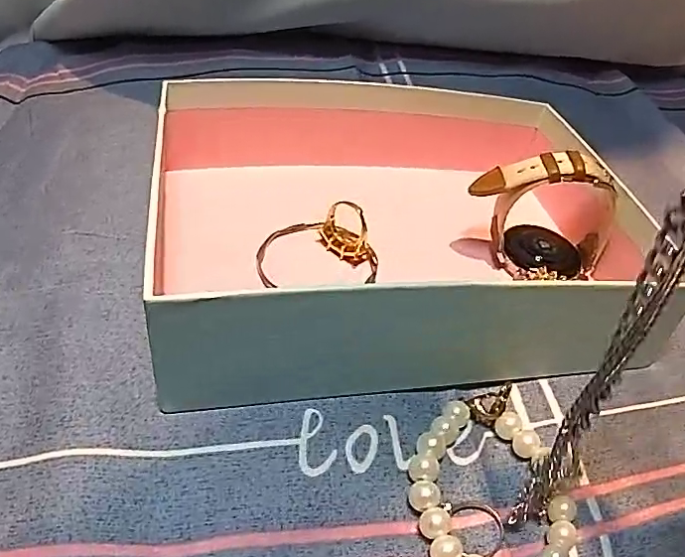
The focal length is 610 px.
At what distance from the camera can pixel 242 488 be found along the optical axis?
170 mm

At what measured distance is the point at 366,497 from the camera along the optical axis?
0.573 feet

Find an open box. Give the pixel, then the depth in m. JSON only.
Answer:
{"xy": [340, 349], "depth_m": 0.187}

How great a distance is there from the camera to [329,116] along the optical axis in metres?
0.30

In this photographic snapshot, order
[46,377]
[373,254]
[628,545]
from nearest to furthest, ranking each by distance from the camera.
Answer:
[628,545] → [46,377] → [373,254]

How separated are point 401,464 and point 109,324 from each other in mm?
119

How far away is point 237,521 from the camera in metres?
0.16

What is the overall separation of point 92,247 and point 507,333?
0.17 m

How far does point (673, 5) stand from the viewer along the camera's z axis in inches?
15.10

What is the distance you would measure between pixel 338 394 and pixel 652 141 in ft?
1.06

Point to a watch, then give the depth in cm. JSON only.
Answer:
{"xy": [543, 230], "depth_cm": 28.5}

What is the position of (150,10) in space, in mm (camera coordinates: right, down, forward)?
(-133, -185, 373)

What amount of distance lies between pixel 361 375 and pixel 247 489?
2.10 inches

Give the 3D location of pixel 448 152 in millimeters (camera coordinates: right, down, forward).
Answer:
(55, -69, 323)

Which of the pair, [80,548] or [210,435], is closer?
[80,548]

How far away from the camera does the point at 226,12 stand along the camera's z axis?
378 millimetres

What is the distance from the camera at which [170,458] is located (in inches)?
6.91

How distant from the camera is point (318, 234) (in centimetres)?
27.2

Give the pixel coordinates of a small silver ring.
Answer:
(476, 528)

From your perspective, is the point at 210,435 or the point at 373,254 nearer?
the point at 210,435

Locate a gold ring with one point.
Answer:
(330, 240)
